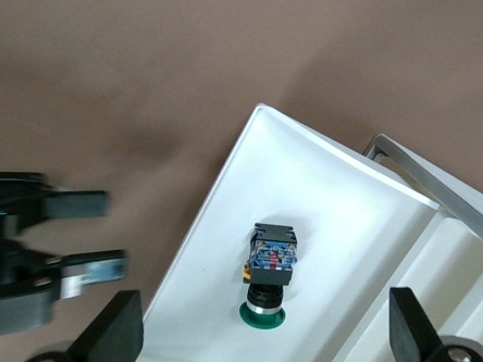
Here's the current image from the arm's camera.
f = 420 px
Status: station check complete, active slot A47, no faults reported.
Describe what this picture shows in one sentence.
A push button with a contact block lies in a white divided tray on a brown surface, with dark gripper parts at the edges of the view.
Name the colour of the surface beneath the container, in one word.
Brown
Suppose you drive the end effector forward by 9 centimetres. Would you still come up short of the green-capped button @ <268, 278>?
Yep
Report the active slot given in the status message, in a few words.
Slot A47
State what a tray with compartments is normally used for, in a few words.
Holding and sorting items
